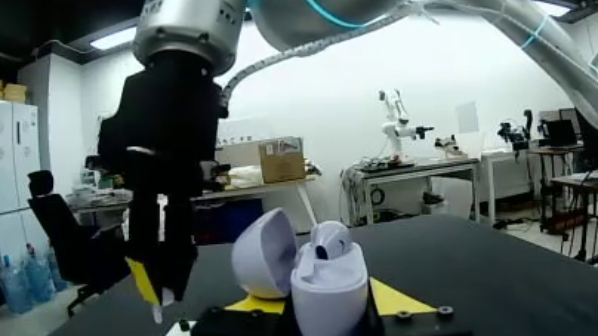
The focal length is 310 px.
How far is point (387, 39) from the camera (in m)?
3.193
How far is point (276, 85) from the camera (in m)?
3.086
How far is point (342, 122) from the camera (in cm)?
312.6
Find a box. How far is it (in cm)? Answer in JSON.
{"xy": [281, 154], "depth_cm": 245.0}
